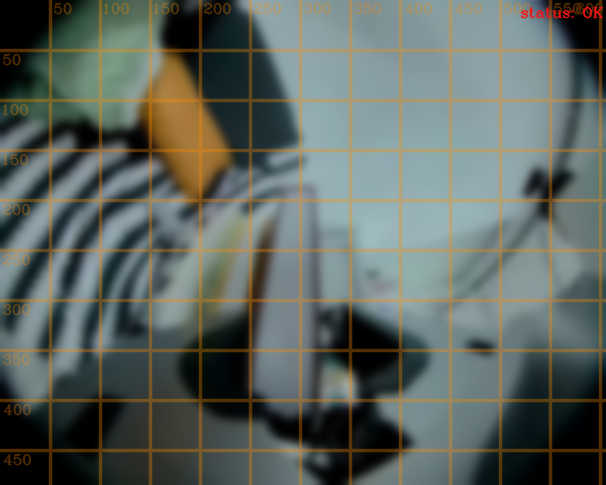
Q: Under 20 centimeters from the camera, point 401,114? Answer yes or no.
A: no
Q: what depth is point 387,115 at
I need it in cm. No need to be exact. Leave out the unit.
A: 35
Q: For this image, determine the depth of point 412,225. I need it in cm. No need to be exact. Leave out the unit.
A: 69
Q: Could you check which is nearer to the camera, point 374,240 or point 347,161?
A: point 347,161
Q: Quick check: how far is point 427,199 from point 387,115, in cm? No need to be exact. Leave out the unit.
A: 44
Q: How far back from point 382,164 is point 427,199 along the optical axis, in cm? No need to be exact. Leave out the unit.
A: 9
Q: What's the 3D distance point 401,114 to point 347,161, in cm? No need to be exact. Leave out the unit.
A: 25
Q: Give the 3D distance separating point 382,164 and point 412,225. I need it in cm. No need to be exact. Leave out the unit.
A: 41
